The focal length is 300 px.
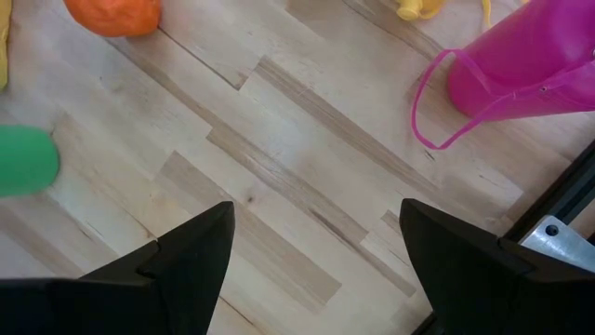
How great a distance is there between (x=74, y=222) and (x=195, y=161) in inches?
6.30

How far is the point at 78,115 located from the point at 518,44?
387 mm

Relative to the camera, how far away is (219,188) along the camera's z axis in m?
0.306

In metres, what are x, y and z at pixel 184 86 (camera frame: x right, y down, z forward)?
(-0.112, -0.080, 0.302)

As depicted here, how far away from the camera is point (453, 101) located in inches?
10.47

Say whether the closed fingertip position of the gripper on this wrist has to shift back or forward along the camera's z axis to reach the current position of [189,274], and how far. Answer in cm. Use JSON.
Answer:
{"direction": "back", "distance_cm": 3.7}

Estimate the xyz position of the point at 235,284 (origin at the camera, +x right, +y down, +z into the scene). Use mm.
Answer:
(-63, 122, 312)

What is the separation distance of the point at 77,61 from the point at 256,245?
26.8 centimetres

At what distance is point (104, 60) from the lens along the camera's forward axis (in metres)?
0.312

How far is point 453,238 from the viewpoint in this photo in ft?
0.253

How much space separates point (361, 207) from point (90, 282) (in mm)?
263

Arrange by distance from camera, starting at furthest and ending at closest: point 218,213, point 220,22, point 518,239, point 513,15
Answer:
point 220,22, point 518,239, point 513,15, point 218,213

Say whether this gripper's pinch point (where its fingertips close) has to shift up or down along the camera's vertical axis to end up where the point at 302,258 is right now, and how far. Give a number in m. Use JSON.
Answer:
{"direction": "down", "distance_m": 0.073}

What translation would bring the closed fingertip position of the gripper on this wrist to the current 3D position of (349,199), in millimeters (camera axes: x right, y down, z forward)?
(39, 13, 180)

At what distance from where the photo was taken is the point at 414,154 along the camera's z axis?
0.278 meters

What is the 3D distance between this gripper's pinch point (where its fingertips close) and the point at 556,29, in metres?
0.140

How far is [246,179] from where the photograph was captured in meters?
0.301

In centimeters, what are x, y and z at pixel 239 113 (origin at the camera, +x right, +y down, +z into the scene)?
(-5.6, -5.1, 29.7)

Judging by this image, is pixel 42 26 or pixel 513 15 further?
pixel 42 26

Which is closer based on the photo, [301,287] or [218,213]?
[218,213]

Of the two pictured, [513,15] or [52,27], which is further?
[52,27]

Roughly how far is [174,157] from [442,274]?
0.930 ft

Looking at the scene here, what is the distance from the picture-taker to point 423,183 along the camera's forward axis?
0.279 m

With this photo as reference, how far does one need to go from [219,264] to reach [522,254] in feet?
0.257

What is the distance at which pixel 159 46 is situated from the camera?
30.2cm

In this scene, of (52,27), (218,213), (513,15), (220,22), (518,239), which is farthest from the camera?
(52,27)

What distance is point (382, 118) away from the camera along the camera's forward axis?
0.279 meters
